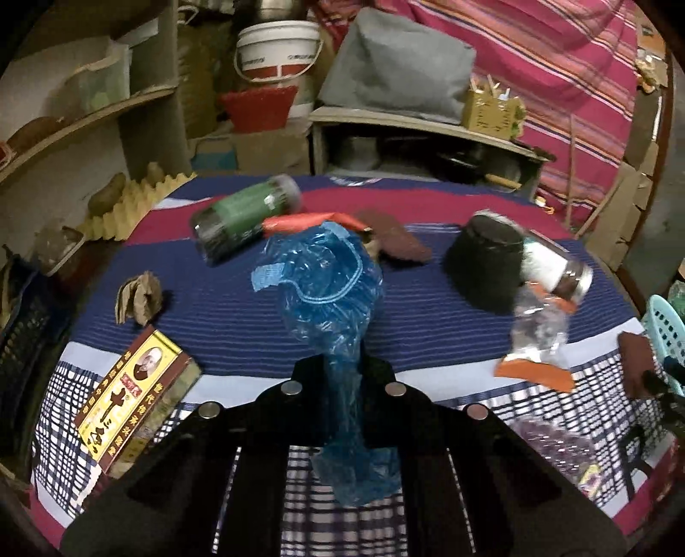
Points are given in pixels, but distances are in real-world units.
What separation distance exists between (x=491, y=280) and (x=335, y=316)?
0.170m

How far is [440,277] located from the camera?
9.95 inches

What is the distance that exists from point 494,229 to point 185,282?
0.982 ft

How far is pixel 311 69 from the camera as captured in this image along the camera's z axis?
0.722 m

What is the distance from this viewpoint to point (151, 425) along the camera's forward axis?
0.406 feet

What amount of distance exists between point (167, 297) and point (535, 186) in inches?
39.23

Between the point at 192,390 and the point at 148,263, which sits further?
the point at 148,263

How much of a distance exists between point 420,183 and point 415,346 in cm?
28.9

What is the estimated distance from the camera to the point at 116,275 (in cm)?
23.9

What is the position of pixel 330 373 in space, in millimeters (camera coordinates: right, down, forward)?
(-4, 35, 88)

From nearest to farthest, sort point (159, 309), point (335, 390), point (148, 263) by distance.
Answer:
point (335, 390) < point (159, 309) < point (148, 263)

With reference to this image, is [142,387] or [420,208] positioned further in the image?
[420,208]

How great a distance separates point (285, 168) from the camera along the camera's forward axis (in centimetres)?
61.5

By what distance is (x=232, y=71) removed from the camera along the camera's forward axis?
2.259 feet

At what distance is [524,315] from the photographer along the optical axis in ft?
0.662

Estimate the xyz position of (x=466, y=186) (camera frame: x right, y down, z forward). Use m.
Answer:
(0.209, -0.146, 0.394)

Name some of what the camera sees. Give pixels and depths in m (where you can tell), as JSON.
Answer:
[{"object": "green jar", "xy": [244, 219], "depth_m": 0.260}, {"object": "yellow box", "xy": [129, 399]}, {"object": "black cup", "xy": [484, 266], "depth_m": 0.199}, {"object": "crumpled blue plastic bag", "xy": [326, 291], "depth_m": 0.096}, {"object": "red wrapper", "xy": [308, 221]}]

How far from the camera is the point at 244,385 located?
16.7 cm
